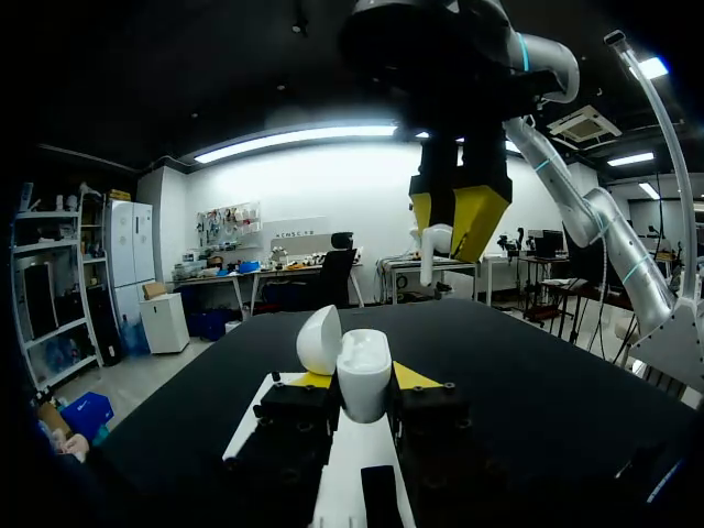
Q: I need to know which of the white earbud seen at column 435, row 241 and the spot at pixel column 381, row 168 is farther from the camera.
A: The spot at pixel column 381, row 168.
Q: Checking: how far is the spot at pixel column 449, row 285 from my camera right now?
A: 3.10 metres.
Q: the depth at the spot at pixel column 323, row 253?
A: 2.99 metres.
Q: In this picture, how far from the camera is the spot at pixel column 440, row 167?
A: 0.13 metres.
